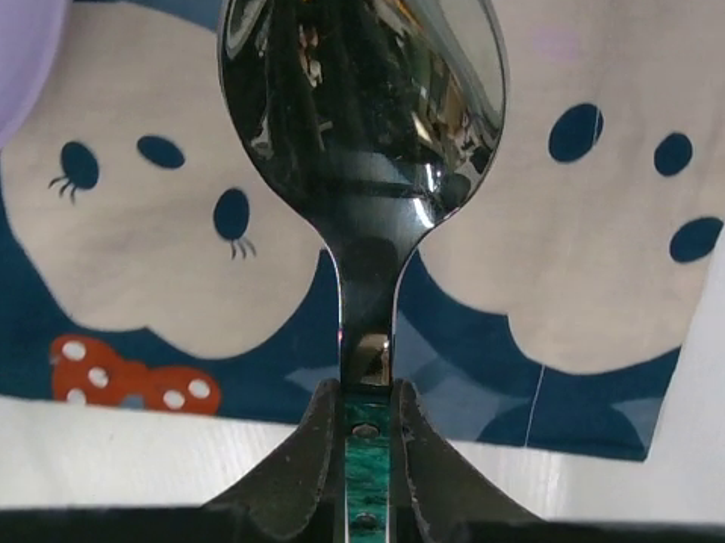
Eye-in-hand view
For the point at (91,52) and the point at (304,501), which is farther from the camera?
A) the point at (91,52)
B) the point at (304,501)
A)
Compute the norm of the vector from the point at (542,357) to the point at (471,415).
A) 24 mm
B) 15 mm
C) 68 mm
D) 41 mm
D)
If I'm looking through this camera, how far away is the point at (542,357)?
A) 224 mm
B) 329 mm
A)
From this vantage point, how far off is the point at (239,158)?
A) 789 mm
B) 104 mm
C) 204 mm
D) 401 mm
C)
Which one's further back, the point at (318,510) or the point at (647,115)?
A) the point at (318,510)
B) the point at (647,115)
B)
